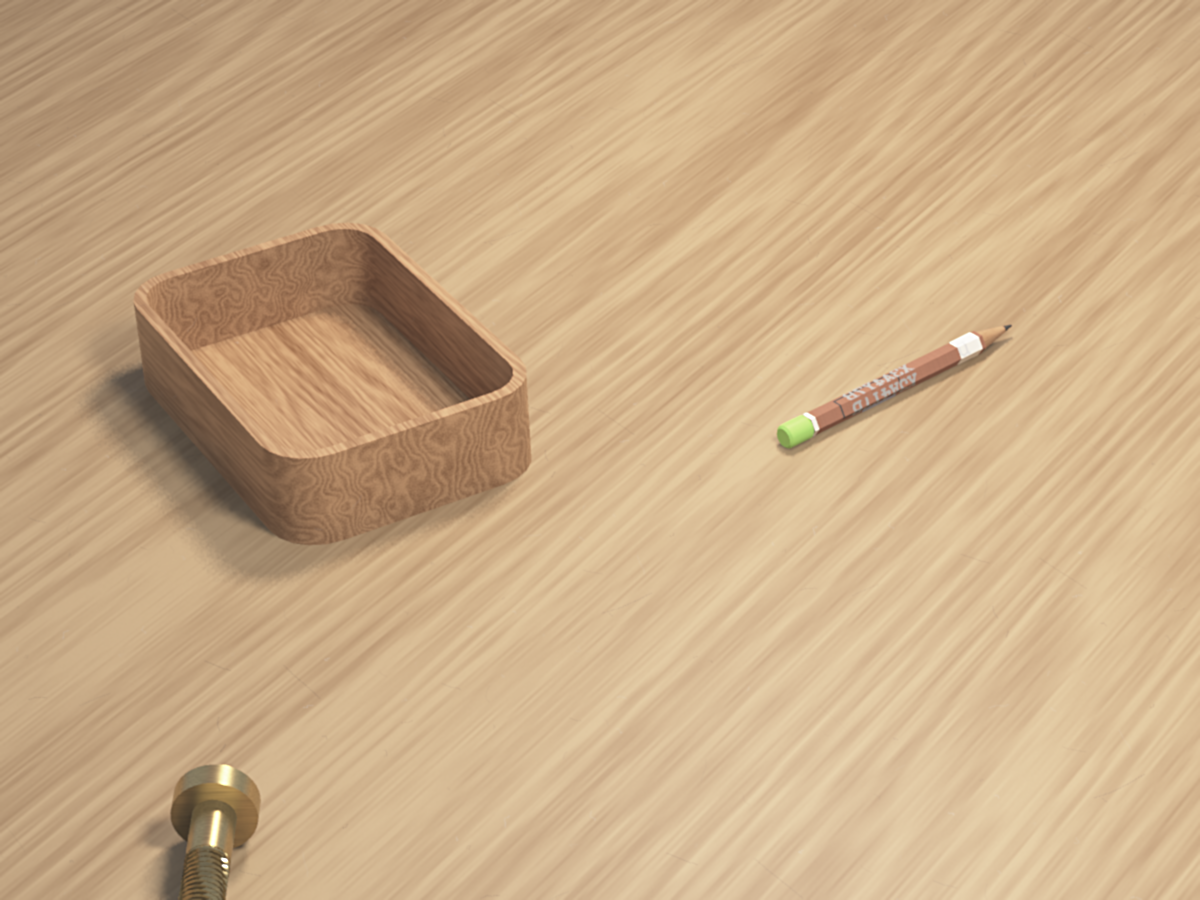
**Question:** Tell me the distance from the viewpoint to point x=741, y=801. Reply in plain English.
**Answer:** Its depth is about 1.10 metres.

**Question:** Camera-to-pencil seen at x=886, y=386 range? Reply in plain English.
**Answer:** Roughly 1.31 metres from the viewpoint.

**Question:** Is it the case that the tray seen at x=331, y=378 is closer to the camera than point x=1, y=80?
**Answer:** Yep

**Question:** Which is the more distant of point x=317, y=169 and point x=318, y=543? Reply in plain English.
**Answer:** Point x=317, y=169 is deeper.

